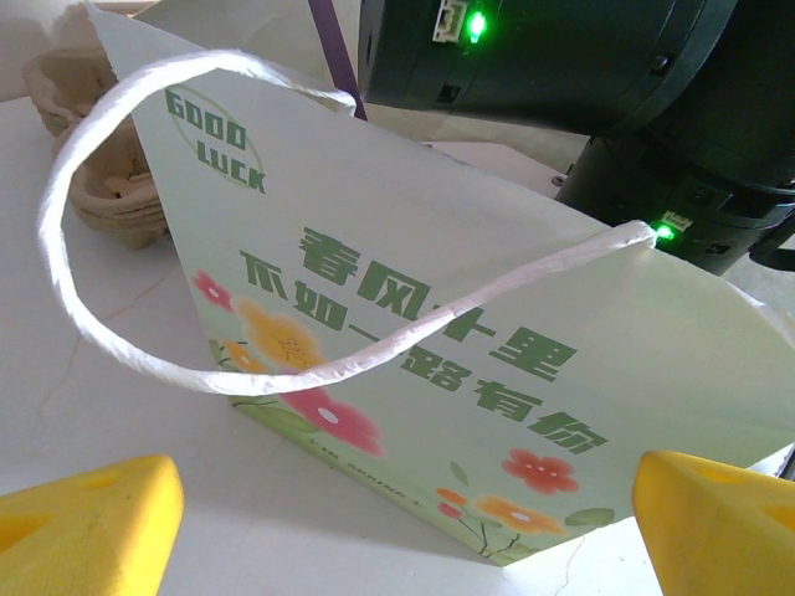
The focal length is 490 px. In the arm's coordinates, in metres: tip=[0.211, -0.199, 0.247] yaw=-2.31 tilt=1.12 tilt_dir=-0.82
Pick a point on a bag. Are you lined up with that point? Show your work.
Bag: pixel (496, 373)
Going straight down, the gripper lands: below the picture
Gap right in the picture: about 0.032 m
Gap up in the picture: about 0.042 m
Picture right, in the arm's axes = (cos(yaw), sin(yaw)) = (cos(-2.31), sin(-2.31)) = (-0.674, -0.739)
Picture up, in the arm's axes = (-sin(yaw), cos(yaw)) = (0.739, -0.674)
Move = gap right * picture right + gap up * picture up = 0.032 * (-0.674, -0.739) + 0.042 * (0.739, -0.674) = (0.009, -0.052) m
Goal = tip + move = (0.211, -0.199) + (0.009, -0.052) = (0.220, -0.251) m
Distance to move = sqrt(0.009^2 + (-0.052)^2) = 0.053 m
Lined up (within 0.02 m)? 0.053 >= 0.02, so no
